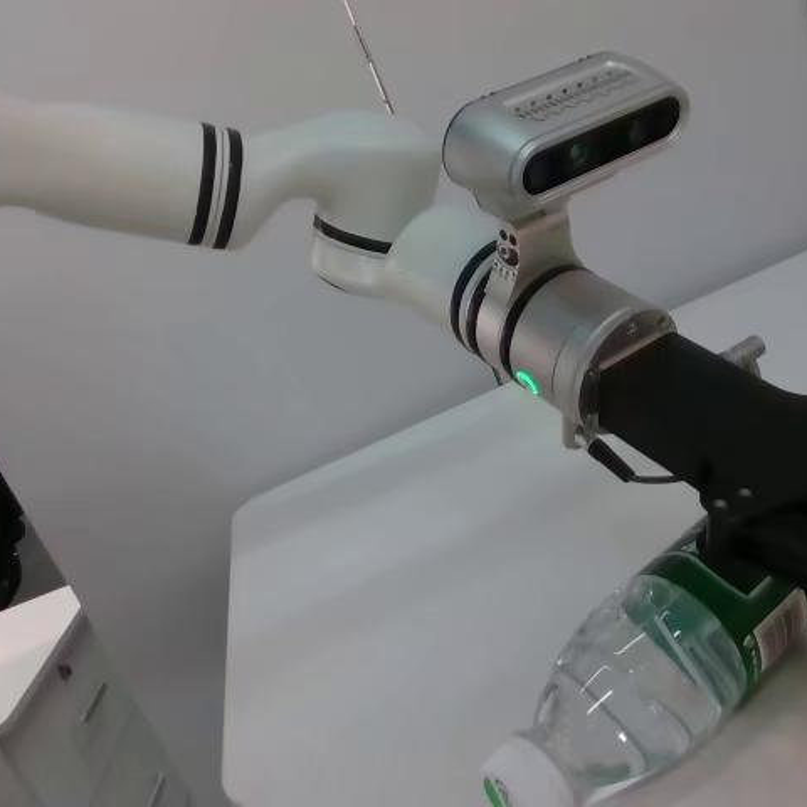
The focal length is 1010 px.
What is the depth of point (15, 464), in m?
0.794
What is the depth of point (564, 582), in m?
0.531
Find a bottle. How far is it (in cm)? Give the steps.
Position in the image: (661, 663)
Edge pixels: (579, 629), (698, 742)
Span in pixels = sqrt((698 - 579)^2 + (742 - 629)^2) = 164 px
True span ≈ 5.7 cm
Depth = focal length * true span / span in pixels = 1010 * 5.7 / 164 = 35.1 cm
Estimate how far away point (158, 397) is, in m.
0.808
